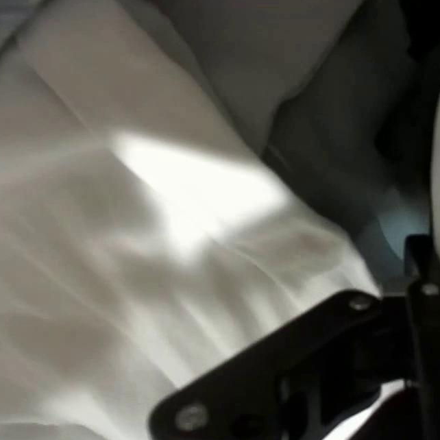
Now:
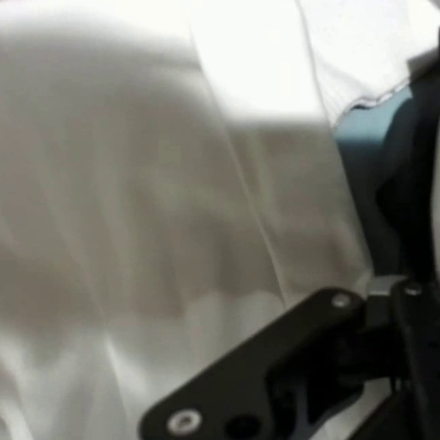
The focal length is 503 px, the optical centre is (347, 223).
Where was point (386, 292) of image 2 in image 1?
on the gripper
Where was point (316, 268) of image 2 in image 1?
[296, 258]
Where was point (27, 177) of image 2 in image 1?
[17, 258]
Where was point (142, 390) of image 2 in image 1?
hidden
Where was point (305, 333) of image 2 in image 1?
on the gripper
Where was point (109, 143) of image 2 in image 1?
[71, 212]
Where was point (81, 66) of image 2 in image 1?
[12, 165]
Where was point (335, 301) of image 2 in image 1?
on the gripper
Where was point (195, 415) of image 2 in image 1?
on the gripper
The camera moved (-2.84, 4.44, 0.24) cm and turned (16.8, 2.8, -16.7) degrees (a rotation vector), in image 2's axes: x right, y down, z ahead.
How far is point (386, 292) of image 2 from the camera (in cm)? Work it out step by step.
In image 1: it moves with the camera, so can't triangulate
Depth ≈ 13.2 cm
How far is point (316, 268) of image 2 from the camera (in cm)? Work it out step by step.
In image 1: (296, 258)
Lens distortion: small
Corrected for the turn = (296, 258) rotated by (-16.8, -2.8, 16.7) degrees = (236, 391)
Parallax in y = 391 - 268 = 123 px
Pixels from centre = 391 - 223 = 168 px
Depth = (focal length · move down - pixels from centre · move ahead) / parallax = (503 · 4.44 - 168 · 0.24) / 123 = (2233.32 - 40.32) / 123 = 2193 / 123 = 17.8 cm
